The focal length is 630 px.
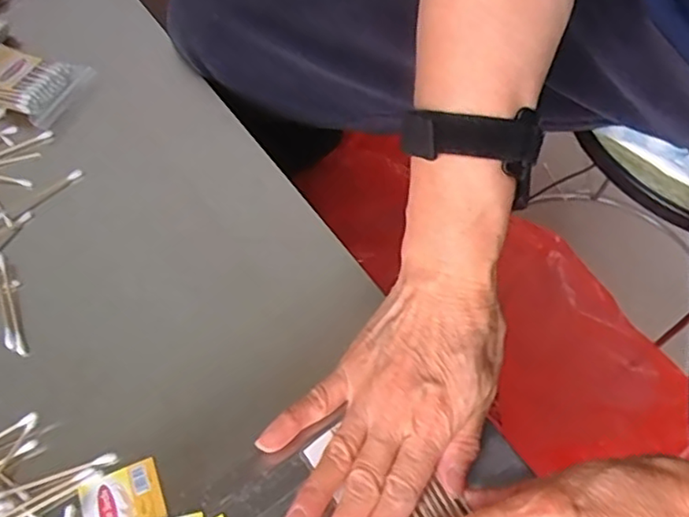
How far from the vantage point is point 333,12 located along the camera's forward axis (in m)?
0.426

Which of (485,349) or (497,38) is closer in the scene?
(497,38)

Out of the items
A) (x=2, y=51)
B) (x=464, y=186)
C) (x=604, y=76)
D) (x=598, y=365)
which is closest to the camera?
(x=464, y=186)

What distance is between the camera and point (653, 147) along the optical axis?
463 millimetres

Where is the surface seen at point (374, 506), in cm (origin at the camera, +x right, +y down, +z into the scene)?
(1.5, 12.5, 32.3)

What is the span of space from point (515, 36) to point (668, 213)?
0.242m

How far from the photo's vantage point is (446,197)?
32.5 centimetres

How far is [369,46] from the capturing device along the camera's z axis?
1.423ft

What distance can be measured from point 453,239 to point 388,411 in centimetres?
9.6

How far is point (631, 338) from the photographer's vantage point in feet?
1.989

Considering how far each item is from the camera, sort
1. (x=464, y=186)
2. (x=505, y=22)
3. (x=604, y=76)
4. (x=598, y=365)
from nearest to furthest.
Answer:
(x=505, y=22) → (x=464, y=186) → (x=604, y=76) → (x=598, y=365)

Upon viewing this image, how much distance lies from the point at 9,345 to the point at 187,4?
0.277 m

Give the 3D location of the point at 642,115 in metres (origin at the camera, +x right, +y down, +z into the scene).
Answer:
(0.189, -0.091, 0.405)

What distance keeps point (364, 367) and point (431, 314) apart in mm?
48

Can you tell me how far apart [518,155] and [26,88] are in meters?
0.362

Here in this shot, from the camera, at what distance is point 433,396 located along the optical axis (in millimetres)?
329

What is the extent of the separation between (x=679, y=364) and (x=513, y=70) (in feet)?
1.272

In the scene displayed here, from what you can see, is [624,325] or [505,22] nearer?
[505,22]

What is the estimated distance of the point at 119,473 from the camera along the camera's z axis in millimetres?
347

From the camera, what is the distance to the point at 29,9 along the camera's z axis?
559 millimetres

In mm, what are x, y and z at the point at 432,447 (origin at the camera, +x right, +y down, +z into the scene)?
(45, 97, 328)

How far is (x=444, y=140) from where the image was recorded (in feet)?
1.031

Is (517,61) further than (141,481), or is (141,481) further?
(141,481)
